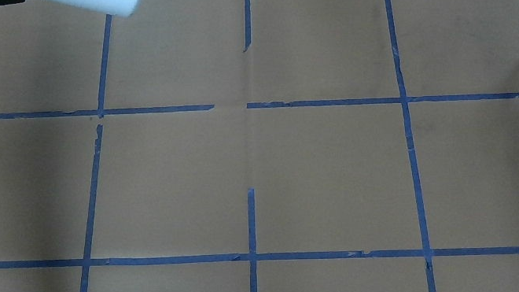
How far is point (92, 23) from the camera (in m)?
0.96
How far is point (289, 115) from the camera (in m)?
0.87
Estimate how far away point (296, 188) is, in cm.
82.7
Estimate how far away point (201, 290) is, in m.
0.77
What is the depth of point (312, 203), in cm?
81.1
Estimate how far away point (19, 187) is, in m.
0.85
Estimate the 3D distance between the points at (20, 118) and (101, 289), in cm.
31.5
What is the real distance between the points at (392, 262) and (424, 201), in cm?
10.2
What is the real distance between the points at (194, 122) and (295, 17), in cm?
25.6
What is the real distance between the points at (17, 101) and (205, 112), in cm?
31.3
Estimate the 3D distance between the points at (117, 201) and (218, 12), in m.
0.37
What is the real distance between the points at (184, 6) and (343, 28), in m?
0.28
